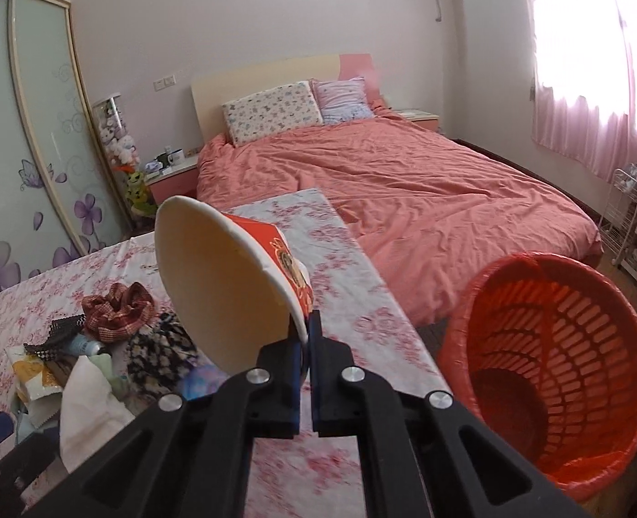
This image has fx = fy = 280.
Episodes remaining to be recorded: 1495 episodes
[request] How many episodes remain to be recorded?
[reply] 1495 episodes
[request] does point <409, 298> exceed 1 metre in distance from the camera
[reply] No.
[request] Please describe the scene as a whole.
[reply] The scene is a bedroom containing a large bed with pink bedding, a wardrobe with a purple floral design and a bright window with pink curtains. In the foreground, a black gripper holds a paper cup over a table covered with a floral cloth. Assorted small items lie on the left of the table, and a red plastic basket stands to the right.
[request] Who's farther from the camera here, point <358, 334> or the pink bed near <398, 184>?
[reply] The pink bed near <398, 184>.
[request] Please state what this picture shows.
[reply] The picture shows a black gripper holding a paper cup above a cluttered, floral-covered table in a bedroom.
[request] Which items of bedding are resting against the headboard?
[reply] Two patterned pillows.
